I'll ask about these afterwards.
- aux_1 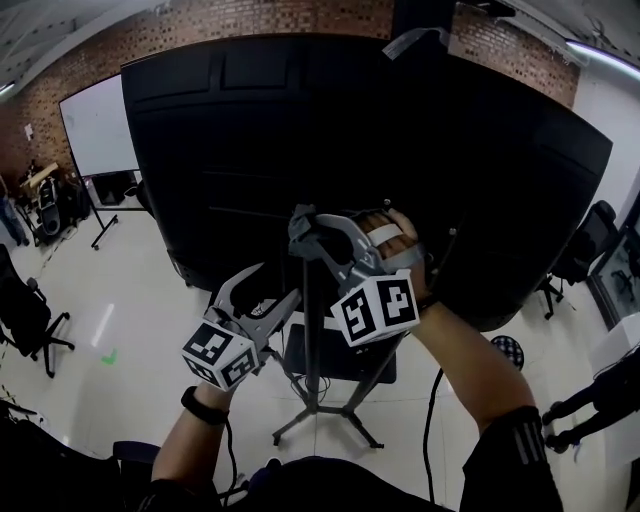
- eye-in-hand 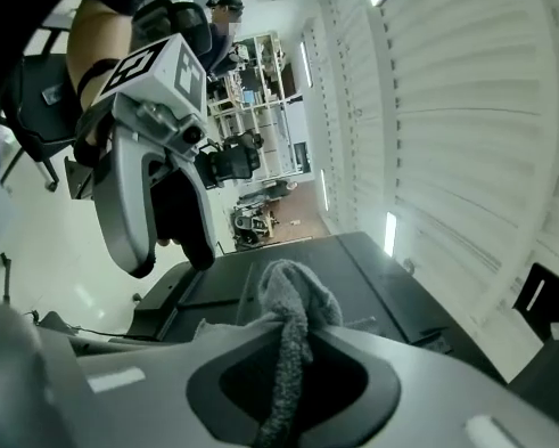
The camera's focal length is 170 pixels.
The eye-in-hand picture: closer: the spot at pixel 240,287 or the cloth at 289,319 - the cloth at 289,319
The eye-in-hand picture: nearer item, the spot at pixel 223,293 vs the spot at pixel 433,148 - the spot at pixel 223,293
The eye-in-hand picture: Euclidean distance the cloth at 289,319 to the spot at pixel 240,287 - 0.36 m
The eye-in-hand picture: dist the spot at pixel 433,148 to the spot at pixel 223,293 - 2.02 m
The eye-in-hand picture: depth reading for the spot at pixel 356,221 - 3.66 m
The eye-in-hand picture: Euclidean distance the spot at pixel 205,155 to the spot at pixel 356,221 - 3.25 m
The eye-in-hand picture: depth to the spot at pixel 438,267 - 1.34 m
